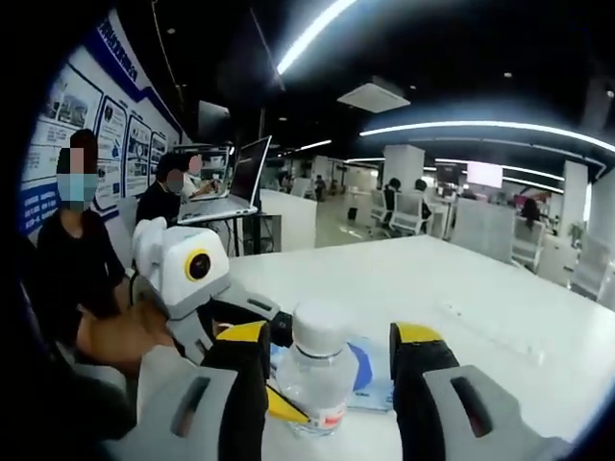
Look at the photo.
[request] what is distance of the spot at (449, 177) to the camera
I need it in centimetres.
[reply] 308.2
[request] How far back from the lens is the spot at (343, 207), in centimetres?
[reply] 472.8
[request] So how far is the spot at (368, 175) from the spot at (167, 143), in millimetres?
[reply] 4801
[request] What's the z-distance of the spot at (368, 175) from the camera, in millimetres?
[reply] 4922
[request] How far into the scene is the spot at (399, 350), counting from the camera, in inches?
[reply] 3.0
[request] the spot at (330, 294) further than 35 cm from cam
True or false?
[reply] true
